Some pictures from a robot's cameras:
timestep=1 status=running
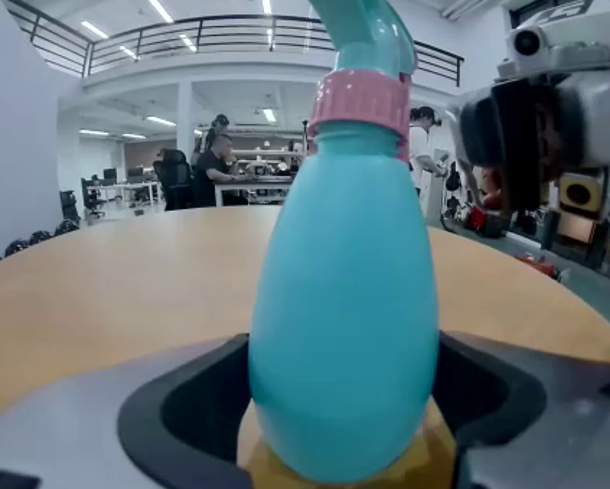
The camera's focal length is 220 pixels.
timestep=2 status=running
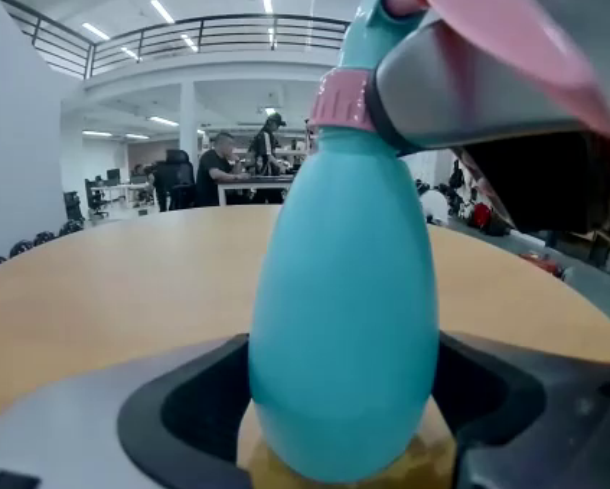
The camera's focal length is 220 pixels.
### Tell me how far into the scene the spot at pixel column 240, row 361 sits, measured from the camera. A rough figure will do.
roughly 8 cm

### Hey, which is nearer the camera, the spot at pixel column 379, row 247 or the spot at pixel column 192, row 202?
the spot at pixel column 379, row 247

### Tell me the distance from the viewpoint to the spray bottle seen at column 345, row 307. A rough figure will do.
roughly 7 cm

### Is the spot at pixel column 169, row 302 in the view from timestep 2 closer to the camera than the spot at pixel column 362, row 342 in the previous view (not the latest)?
no

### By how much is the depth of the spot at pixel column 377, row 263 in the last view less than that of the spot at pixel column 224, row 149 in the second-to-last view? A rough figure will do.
177 cm

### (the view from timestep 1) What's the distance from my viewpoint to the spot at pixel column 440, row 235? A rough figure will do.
roughly 43 cm

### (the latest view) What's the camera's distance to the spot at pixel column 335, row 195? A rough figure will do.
roughly 7 cm

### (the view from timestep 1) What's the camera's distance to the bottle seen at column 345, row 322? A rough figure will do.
roughly 6 cm

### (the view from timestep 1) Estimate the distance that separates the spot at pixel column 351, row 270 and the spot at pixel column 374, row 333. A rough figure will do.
roughly 2 cm

